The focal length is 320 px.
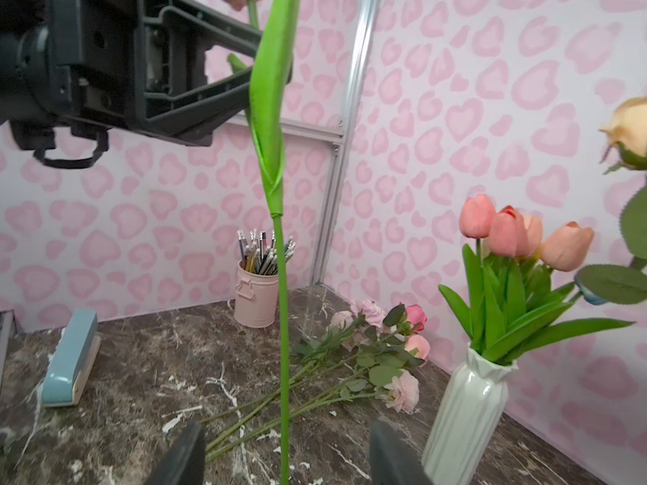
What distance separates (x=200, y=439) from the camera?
8.2 centimetres

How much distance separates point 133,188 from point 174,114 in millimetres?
543

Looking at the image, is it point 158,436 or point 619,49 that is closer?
point 158,436

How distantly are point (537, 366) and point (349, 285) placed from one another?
44.3 cm

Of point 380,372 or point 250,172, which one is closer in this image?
point 380,372

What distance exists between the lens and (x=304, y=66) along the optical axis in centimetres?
77.5

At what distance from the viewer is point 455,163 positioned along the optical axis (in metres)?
0.702

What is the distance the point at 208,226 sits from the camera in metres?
0.738

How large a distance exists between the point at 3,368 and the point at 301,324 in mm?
522

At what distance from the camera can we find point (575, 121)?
0.568 meters

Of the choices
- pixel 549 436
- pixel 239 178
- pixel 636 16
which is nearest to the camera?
pixel 636 16

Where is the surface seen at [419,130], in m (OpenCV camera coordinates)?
(0.207, -0.230, 0.755)

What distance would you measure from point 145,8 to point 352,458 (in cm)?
48.7

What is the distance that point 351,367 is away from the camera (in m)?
0.612

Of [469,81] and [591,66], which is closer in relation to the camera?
[591,66]

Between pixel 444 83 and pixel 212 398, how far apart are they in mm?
716

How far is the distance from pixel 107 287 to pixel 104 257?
6.3 cm

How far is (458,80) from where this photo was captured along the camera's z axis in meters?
0.693

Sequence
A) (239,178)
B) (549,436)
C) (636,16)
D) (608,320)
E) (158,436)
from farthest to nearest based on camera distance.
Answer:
(239,178) > (549,436) > (636,16) > (158,436) > (608,320)

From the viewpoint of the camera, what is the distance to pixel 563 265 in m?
0.336

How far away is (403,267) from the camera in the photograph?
0.790 metres

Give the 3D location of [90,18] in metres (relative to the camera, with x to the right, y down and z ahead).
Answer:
(-0.107, -0.096, 0.139)

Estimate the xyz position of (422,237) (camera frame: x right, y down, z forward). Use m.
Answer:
(0.218, -0.009, 0.754)
